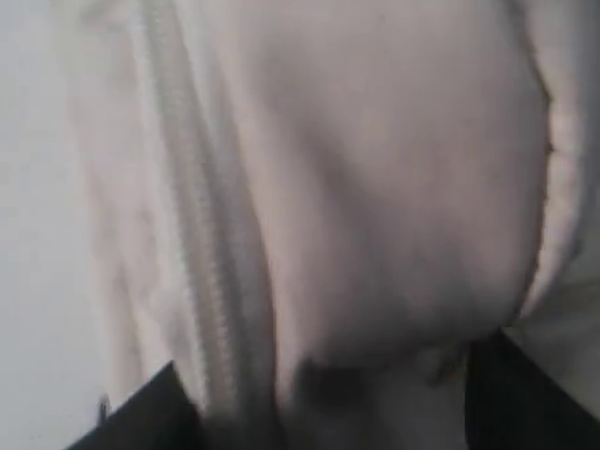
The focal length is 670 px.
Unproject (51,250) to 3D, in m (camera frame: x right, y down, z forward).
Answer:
(-0.090, 0.009, 0.253)

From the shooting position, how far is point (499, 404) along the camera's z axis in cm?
9.8

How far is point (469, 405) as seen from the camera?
0.115 m

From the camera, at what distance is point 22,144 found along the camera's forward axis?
0.838 ft

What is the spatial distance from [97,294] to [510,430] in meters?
0.187

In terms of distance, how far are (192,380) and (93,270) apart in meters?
0.164

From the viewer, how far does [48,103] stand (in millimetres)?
255

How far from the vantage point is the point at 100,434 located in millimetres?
86

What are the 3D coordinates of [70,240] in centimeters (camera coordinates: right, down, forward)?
(-8.3, 0.5, 25.3)

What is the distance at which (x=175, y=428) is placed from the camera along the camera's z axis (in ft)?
0.284

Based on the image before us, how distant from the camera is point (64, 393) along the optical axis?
252 mm

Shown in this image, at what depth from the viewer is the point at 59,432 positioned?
0.250m

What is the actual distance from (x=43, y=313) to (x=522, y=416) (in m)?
0.205

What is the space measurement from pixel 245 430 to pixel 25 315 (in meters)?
0.178

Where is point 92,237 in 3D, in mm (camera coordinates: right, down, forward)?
(-75, 4, 250)

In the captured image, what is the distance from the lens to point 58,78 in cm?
25.3
